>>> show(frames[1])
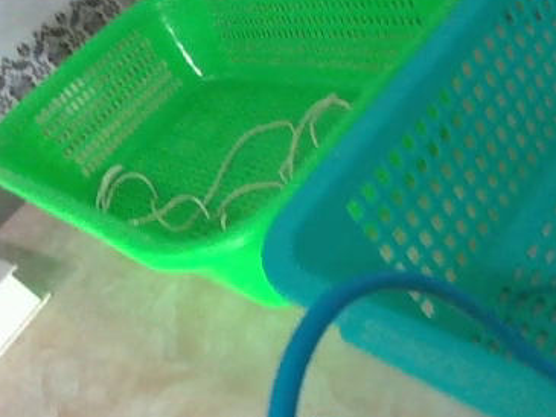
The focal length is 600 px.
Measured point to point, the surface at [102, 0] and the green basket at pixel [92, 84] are 8.7 in apart.
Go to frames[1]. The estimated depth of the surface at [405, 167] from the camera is 10.5 in.
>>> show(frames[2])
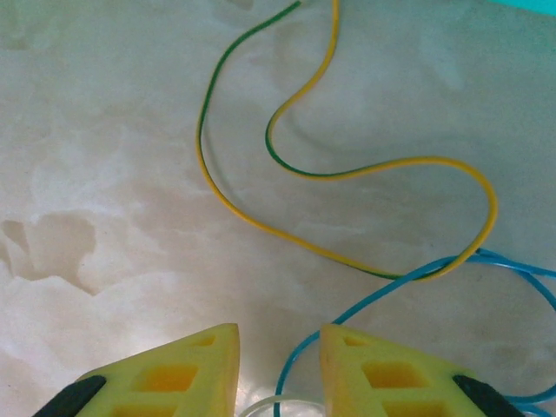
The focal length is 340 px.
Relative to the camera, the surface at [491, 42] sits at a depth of 3.8 in.
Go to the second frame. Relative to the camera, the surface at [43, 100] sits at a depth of 4.9 in.
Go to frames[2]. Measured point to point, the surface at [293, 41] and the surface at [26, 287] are 5.0 in apart.
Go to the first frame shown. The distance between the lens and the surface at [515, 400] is 6.0 in.
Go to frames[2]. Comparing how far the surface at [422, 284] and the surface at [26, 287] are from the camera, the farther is the surface at [26, 287].
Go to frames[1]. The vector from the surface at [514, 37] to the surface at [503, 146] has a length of 2.2 in.
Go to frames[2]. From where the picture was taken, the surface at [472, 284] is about 3.8 in away.
